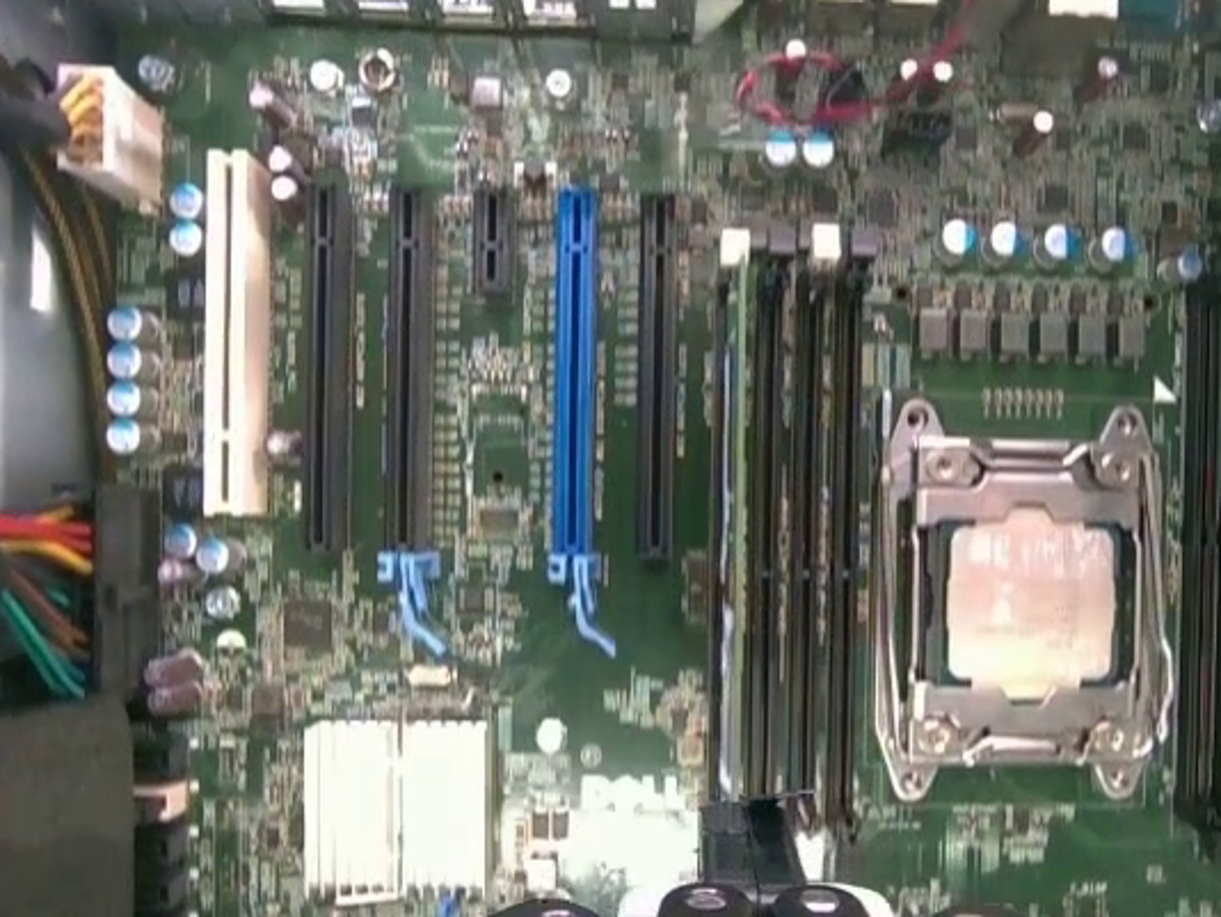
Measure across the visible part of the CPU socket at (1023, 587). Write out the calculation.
Real size ≈ 8.4 cm
Opposite edges: (1023, 440), (1023, 764)
Size in the image = 764 − 440 = 324 px
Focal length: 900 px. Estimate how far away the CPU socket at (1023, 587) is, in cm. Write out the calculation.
Distance = focal length × real size ÷ size in the image = 900 × 8.4 ÷ 324 = 23.3 cm
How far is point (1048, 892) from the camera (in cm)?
23.7
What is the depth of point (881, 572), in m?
0.23
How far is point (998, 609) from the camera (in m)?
0.23
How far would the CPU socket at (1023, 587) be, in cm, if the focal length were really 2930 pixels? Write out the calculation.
Distance = focal length × real size ÷ size in the image = 2930 × 8.4 ÷ 324 = 76.0 cm
